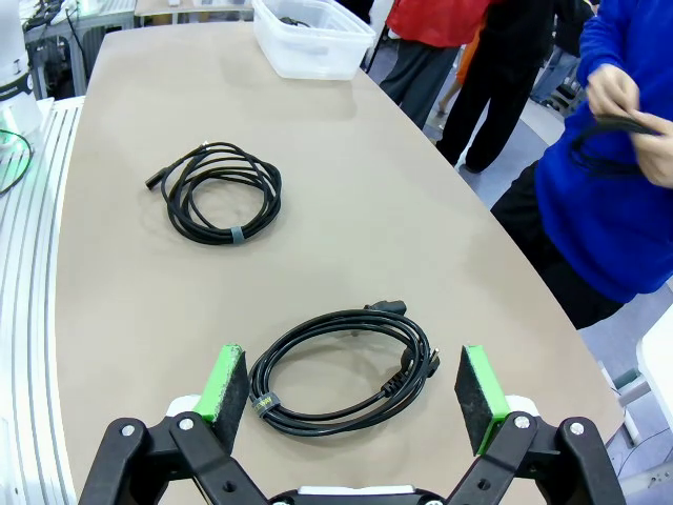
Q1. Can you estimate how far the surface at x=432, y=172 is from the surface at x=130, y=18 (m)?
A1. around 1.66 m

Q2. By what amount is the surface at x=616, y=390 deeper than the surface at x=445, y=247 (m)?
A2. around 0.95 m

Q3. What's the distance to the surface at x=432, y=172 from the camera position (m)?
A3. around 0.59 m

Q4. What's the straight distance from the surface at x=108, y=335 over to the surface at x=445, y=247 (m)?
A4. around 0.40 m

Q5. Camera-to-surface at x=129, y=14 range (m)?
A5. around 1.30 m

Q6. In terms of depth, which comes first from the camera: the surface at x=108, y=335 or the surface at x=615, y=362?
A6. the surface at x=108, y=335

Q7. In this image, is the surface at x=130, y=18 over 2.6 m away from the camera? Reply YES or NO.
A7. NO

